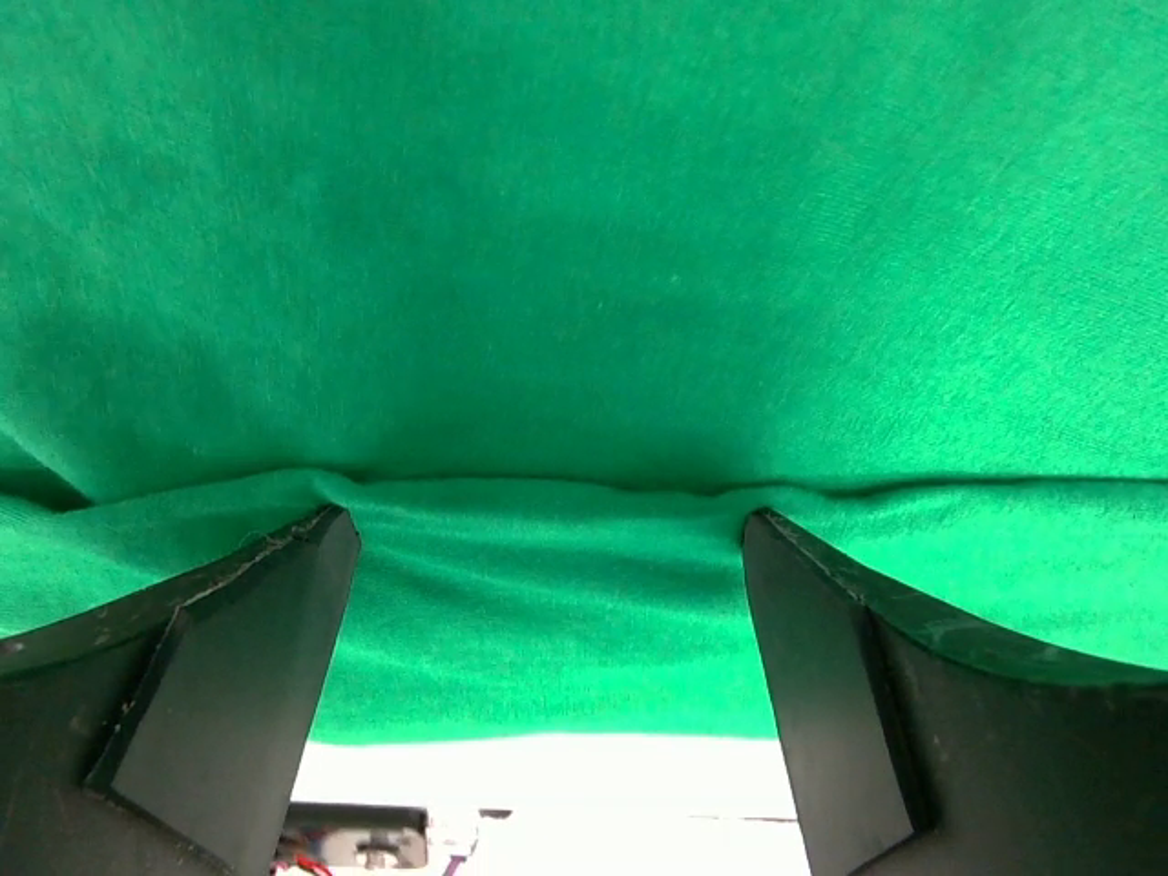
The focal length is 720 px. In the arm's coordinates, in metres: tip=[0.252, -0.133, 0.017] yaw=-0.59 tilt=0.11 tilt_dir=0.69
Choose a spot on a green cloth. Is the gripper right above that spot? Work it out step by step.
Green cloth: pixel (557, 283)
Where the gripper would land: (544, 525)
Offset right in the image ≈ 0.004 m
Offset up in the image ≈ 0.052 m
Image right, in the arm's axes = (cos(yaw), sin(yaw)) = (cos(-0.59), sin(-0.59)) = (0.831, -0.556)
Image up, in the arm's axes = (-sin(yaw), cos(yaw)) = (0.556, 0.831)
Move = offset right * image right + offset up * image up = 0.004 * (0.831, -0.556) + 0.052 * (0.556, 0.831) = (0.032, 0.041) m
Target = tip + move = (0.252, -0.133) + (0.032, 0.041) = (0.284, -0.092) m
Length of the move = sqrt(0.032^2 + 0.041^2) = 0.052 m
Lined up (within 0.02 m)? 0.052 >= 0.02, so no
